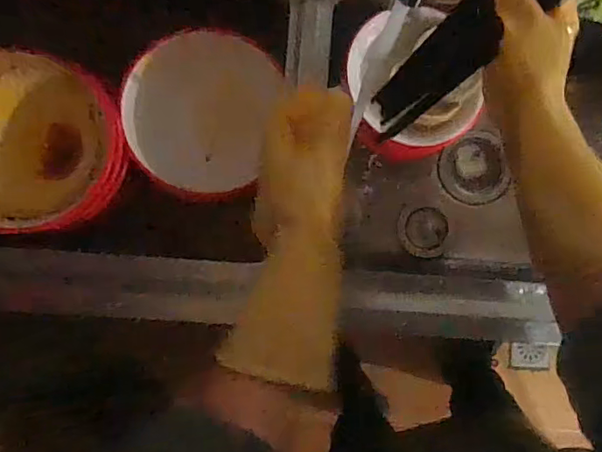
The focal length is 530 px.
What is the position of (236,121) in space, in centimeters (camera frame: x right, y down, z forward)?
(-7.8, -14.3, 76.7)

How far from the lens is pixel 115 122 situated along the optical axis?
70.3 centimetres

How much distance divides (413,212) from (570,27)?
0.441 m

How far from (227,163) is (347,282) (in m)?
0.230

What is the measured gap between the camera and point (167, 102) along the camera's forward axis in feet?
2.380

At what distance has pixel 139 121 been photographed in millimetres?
709

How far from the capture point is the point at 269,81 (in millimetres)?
771

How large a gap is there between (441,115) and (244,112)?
0.293m

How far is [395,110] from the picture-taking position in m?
0.535

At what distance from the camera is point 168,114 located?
727mm

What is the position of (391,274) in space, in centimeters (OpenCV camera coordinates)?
(12.7, 6.6, 71.5)

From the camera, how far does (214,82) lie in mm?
751

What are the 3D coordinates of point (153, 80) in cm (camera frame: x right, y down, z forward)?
(-16.9, -17.9, 71.5)

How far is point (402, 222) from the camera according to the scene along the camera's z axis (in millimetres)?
776

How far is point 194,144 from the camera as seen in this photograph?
0.745m

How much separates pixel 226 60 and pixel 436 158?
1.052 ft
